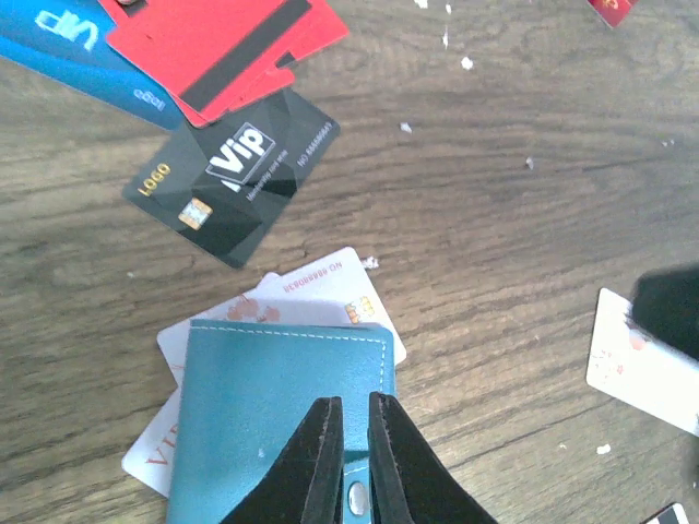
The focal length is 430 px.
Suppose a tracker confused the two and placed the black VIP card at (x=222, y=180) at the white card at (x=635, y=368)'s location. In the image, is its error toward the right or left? right
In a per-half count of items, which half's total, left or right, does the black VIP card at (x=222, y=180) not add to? right
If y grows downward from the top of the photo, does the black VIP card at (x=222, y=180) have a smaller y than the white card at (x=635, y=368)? yes
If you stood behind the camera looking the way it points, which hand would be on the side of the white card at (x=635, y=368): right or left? right
